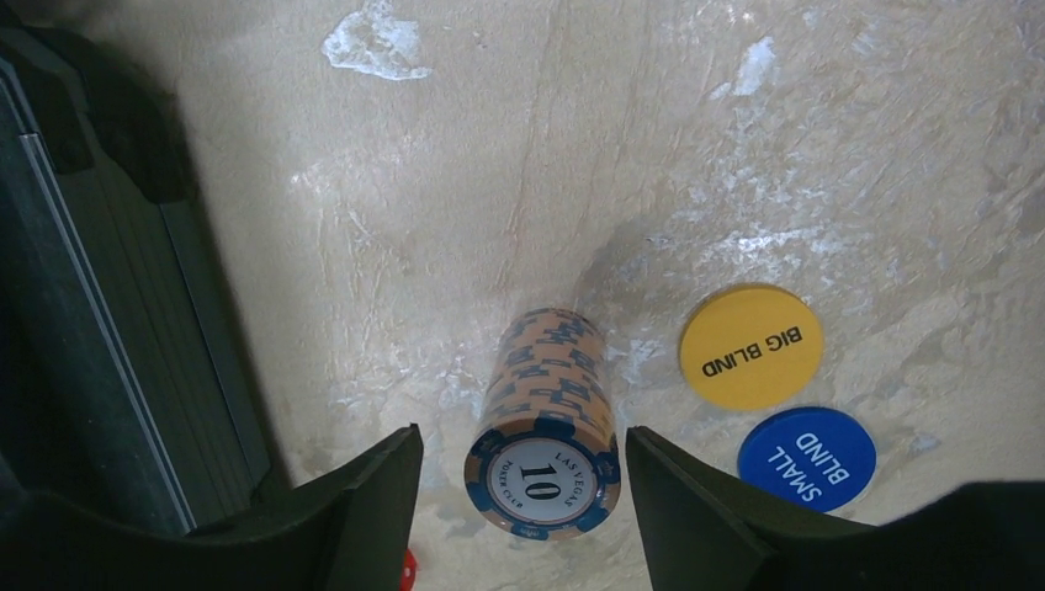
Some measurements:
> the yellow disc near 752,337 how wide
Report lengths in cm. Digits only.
4.8
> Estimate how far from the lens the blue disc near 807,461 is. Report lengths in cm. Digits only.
19.9
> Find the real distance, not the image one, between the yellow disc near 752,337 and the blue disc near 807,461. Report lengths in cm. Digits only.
5.8
